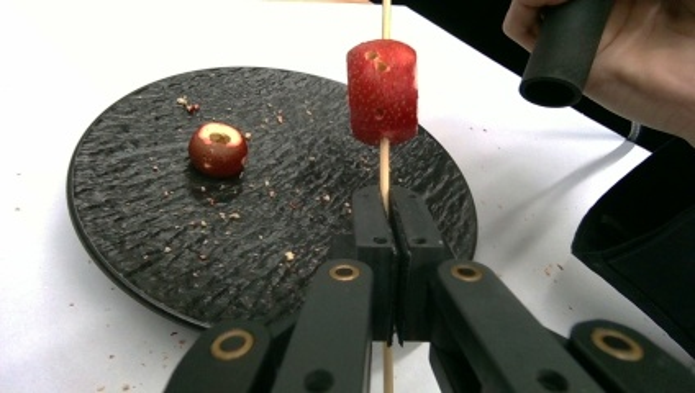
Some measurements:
Q: If the robot shifts sideways to the camera's left, does it go toward or away from the plate at pixel 123,221? Answer in JSON.
A: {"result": "toward"}
Q: With pixel columns counted from the left edge, is the hollowed red fruit at pixel 218,149's column minus the centre column positive or negative? Answer in JSON.
A: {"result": "negative"}
